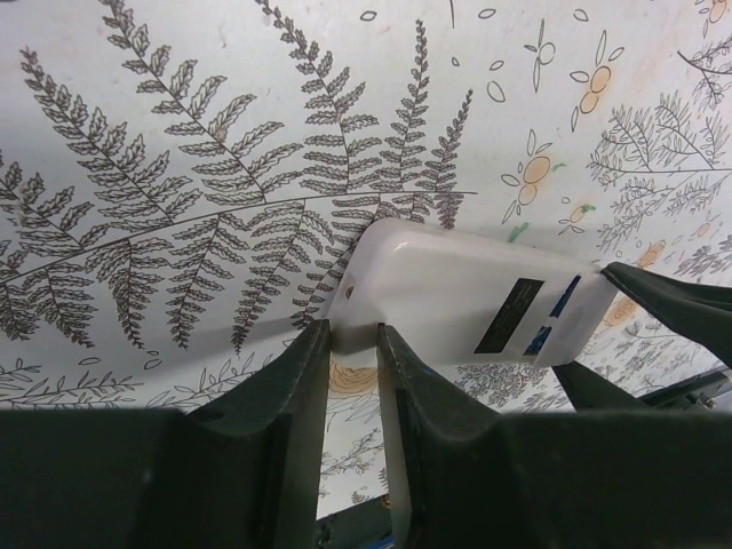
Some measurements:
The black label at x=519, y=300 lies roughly seven centimetres from the fingertips.
